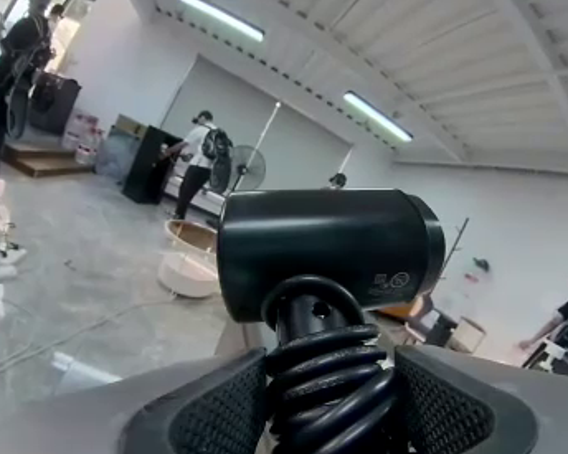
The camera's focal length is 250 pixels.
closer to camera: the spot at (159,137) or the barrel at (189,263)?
The barrel at (189,263)
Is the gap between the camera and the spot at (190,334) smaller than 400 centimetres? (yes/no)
Yes
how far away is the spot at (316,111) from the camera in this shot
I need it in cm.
463.1 centimetres
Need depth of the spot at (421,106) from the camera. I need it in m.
2.939 metres
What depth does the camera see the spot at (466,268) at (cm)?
275.9 centimetres
